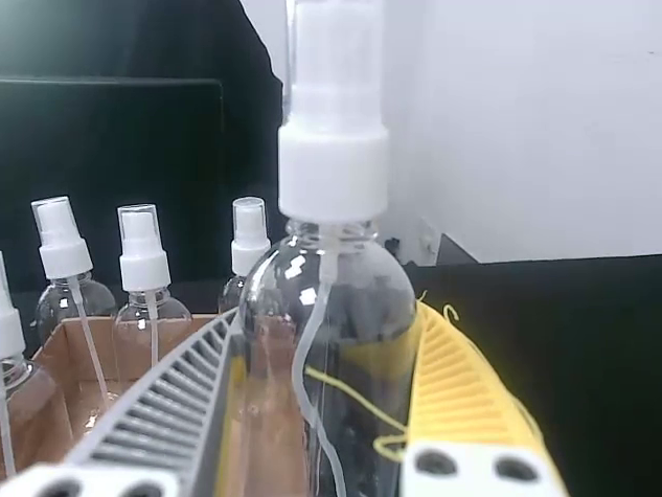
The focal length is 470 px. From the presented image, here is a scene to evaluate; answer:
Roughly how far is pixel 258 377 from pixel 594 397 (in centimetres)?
34.0

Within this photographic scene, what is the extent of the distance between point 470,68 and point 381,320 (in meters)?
1.289

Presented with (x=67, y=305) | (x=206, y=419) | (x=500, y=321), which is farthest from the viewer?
(x=500, y=321)

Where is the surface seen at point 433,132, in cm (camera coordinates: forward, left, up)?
(144.7, -31.1, 35.2)

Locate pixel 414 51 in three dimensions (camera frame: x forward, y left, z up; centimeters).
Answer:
(150.3, -26.4, 62.1)

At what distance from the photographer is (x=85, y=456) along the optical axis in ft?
0.261

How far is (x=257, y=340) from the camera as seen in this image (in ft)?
0.370

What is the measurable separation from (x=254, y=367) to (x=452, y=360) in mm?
46

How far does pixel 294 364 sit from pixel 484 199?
1215 mm

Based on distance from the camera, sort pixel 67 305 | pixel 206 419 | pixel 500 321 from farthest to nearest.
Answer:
pixel 500 321 → pixel 67 305 → pixel 206 419

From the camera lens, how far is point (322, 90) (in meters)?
0.094

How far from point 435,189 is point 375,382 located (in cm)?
141.2

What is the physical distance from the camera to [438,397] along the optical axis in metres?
0.097

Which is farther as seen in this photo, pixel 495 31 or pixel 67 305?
pixel 495 31

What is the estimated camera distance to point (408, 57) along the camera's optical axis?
5.053 ft

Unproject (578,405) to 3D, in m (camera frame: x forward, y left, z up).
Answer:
(0.355, -0.181, -0.114)

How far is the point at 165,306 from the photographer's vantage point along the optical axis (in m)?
0.256

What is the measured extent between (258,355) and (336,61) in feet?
0.221

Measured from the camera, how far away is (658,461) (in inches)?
12.10

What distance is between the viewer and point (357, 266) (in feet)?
0.357

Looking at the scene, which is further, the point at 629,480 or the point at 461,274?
the point at 461,274

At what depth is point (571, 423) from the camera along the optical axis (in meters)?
0.336
